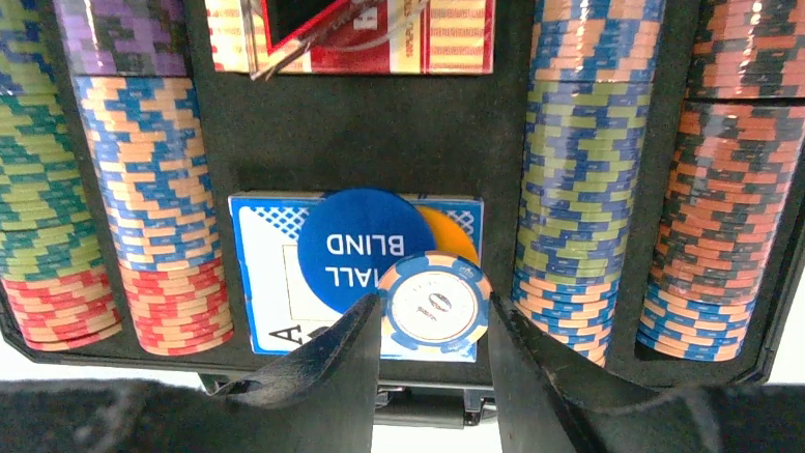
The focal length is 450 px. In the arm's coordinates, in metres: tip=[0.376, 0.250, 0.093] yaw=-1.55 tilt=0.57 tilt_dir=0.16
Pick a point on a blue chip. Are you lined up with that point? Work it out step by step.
Blue chip: at (364, 228)
Spot straight below the gripper: (435, 301)
Error right in the image ≈ -0.025 m
Error up in the image ≈ 0.024 m
Image right, in the arm's axes = (cos(yaw), sin(yaw)) = (cos(-1.55), sin(-1.55)) = (0.021, -1.000)
Image up, in the arm's axes = (-sin(yaw), cos(yaw)) = (1.000, 0.021)
Move = error right · image right + error up · image up = -0.025 · (0.021, -1.000) + 0.024 · (1.000, 0.021) = (0.023, 0.026) m
Goal = tip + move = (0.376, 0.250) + (0.023, 0.026) = (0.399, 0.276) m
Distance to move = √(0.023² + 0.026²) = 0.035 m
Lined up (within 0.02 m)? 0.035 ≥ 0.02, so no
